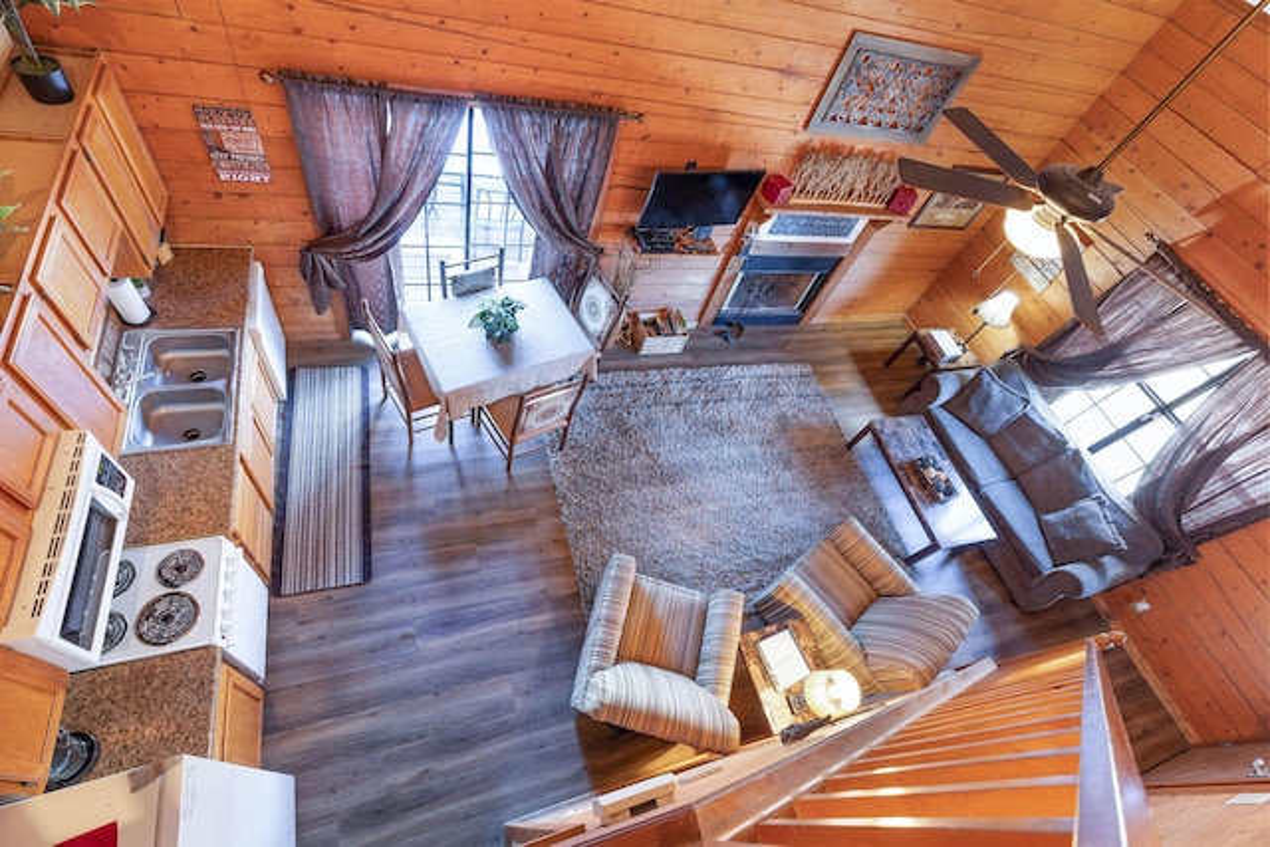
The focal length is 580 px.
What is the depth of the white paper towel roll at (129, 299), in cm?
288.5
